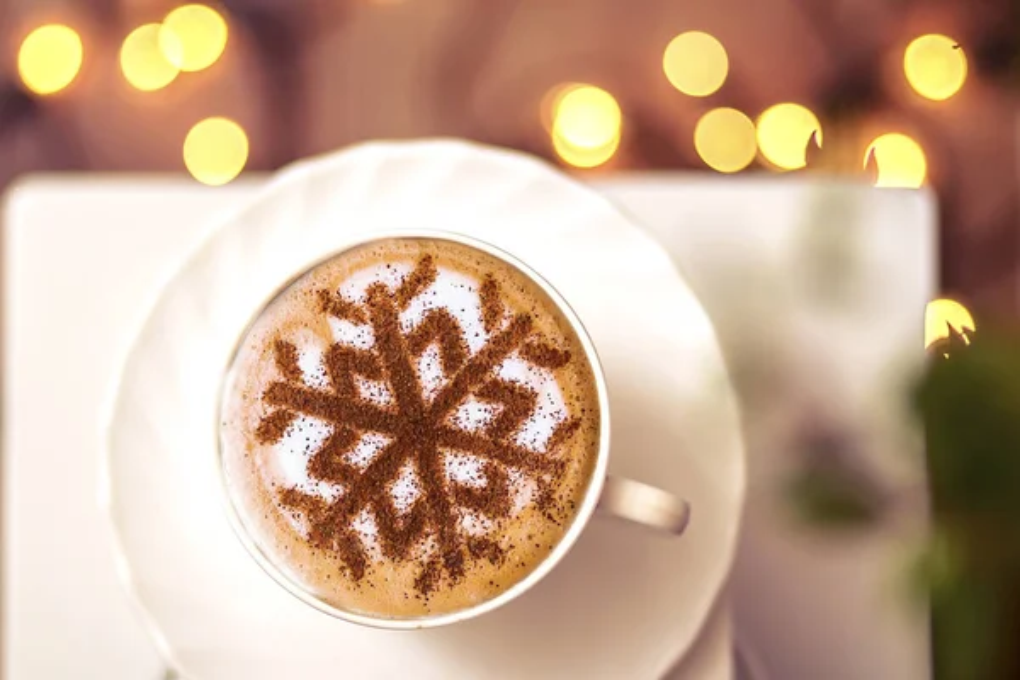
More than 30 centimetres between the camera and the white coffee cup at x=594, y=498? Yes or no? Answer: yes
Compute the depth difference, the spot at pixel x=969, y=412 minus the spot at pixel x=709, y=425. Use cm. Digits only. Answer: -17.7
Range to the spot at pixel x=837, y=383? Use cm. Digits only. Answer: 48.1
